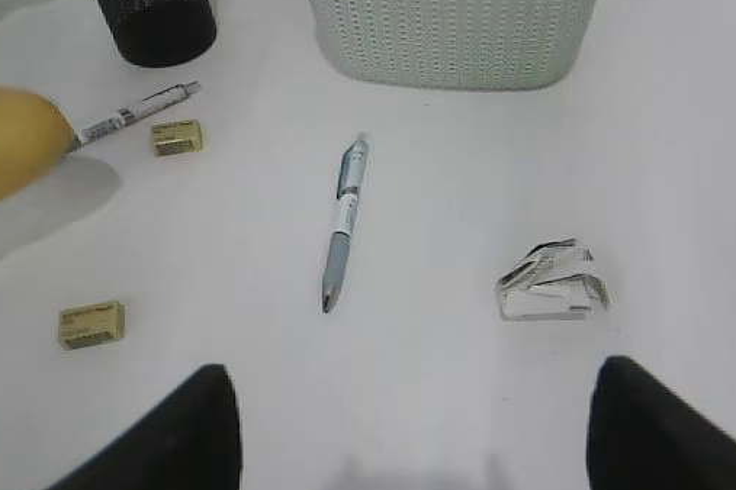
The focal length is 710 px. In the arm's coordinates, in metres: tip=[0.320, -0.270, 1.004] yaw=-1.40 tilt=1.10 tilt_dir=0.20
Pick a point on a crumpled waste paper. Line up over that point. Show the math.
Crumpled waste paper: at (555, 281)
Where the gripper would land: below the image
Offset right in the image ≈ 0.069 m
Offset up in the image ≈ 0.187 m
Image right, in the arm's axes = (cos(yaw), sin(yaw)) = (cos(-1.40), sin(-1.40)) = (0.170, -0.985)
Image up, in the arm's axes = (-sin(yaw), cos(yaw)) = (0.985, 0.170)
Move = offset right * image right + offset up * image up = 0.069 * (0.170, -0.985) + 0.187 * (0.985, 0.170) = (0.196, -0.036) m
Goal = tip + move = (0.320, -0.270) + (0.196, -0.036) = (0.516, -0.306) m
Distance to move = sqrt(0.196^2 + (-0.036)^2) = 0.199 m
Lined up before moving (within 0.02 m)? 0.199 >= 0.02, so no
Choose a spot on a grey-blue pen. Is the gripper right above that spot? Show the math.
Grey-blue pen: at (341, 223)
Where the gripper would land: below the image
Offset right in the image ≈ -0.053 m
Offset up in the image ≈ 0.232 m
Image right, in the arm's axes = (cos(yaw), sin(yaw)) = (cos(-1.40), sin(-1.40)) = (0.170, -0.985)
Image up, in the arm's axes = (-sin(yaw), cos(yaw)) = (0.985, 0.170)
Move = offset right * image right + offset up * image up = -0.053 * (0.170, -0.985) + 0.232 * (0.985, 0.170) = (0.220, 0.092) m
Goal = tip + move = (0.320, -0.270) + (0.220, 0.092) = (0.540, -0.178) m
Distance to move = sqrt(0.220^2 + 0.092^2) = 0.238 m
Lined up (within 0.02 m)? 0.238 >= 0.02, so no
